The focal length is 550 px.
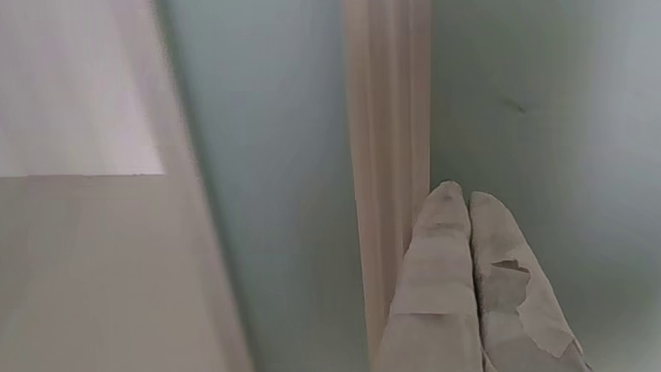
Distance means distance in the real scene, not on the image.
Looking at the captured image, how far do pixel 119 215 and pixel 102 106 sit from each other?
0.149 meters

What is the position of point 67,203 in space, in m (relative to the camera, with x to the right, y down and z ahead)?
(-0.319, 0.025, 0.724)

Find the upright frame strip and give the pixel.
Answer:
[385,98]

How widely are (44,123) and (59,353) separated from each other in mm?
356

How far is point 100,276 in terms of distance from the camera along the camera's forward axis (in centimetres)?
60.2

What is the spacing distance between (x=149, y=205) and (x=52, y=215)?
0.359ft

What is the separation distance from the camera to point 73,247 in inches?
25.51

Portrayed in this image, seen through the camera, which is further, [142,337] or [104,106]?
[104,106]

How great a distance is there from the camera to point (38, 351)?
516 millimetres

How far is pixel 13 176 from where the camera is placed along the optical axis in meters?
0.790

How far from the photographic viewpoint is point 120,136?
0.770 m

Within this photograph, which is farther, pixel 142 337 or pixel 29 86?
pixel 29 86

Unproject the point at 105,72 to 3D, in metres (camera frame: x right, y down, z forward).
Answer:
(-0.268, -0.135, 0.722)

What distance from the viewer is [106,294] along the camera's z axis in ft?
1.887

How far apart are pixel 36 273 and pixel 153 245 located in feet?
0.381

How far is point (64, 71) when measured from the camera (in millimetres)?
728

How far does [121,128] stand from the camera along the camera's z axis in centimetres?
76.5
